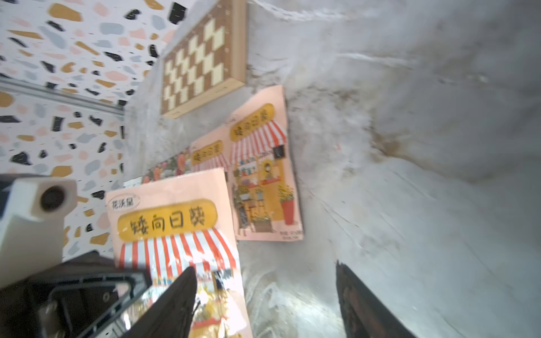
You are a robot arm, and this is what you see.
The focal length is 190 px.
Q: So how far away from us is the point at (202, 189) in this picture?
A: 5.8 inches
Q: Compared with the point at (475, 234), is the point at (321, 131) closer to the camera? Write 1 for yes and 0 for no.
A: 0
Q: how about the point at (197, 20), is it farther than 36 inches from the camera
Write 1 for yes and 0 for no.
A: 0
Q: distance from camera to the point at (487, 81)?
A: 4.8 inches
